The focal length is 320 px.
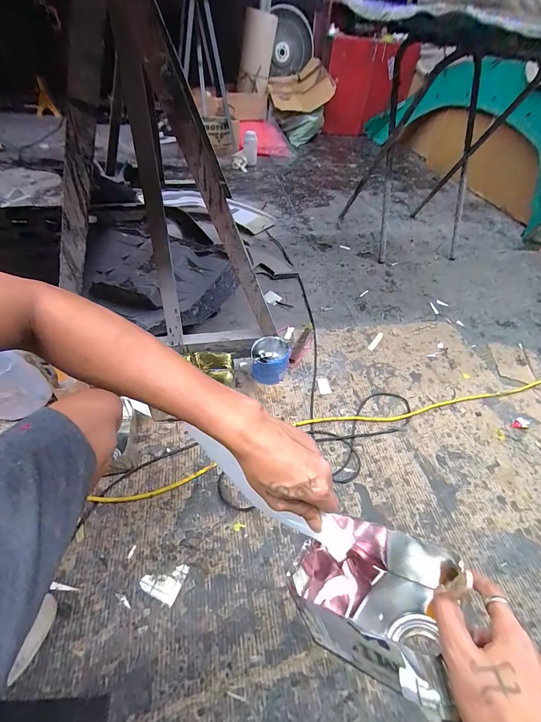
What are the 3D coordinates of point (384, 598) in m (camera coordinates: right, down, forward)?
(0.132, 0.275, 0.368)

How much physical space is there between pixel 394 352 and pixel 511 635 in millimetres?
946

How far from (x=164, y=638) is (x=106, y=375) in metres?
0.570

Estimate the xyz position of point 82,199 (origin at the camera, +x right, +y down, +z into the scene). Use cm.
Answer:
(-34.2, -29.4, 57.9)

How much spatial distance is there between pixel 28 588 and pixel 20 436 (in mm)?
207

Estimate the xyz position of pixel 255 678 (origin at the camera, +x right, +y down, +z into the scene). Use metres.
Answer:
(-0.026, 0.549, 0.550)

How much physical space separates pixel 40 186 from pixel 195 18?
1.164 m

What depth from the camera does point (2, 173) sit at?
179.2 centimetres

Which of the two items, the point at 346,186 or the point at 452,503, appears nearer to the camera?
the point at 452,503

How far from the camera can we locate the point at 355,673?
1.851 ft

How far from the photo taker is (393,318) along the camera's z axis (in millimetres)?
1242

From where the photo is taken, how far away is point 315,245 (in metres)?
1.564

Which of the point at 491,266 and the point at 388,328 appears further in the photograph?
the point at 491,266

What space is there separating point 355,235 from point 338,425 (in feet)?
3.817

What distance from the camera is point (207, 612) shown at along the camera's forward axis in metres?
0.609

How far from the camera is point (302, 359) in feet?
3.429

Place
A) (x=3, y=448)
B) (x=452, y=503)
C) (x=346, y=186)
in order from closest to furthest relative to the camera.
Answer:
(x=3, y=448) → (x=452, y=503) → (x=346, y=186)

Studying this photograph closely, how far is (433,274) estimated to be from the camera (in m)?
1.456

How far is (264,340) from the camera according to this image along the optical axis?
966mm

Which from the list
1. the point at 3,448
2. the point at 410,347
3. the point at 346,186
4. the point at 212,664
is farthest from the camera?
the point at 346,186

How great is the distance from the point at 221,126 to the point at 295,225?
98.6 centimetres

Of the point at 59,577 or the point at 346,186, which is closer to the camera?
the point at 59,577

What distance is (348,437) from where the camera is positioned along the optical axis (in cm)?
87.8
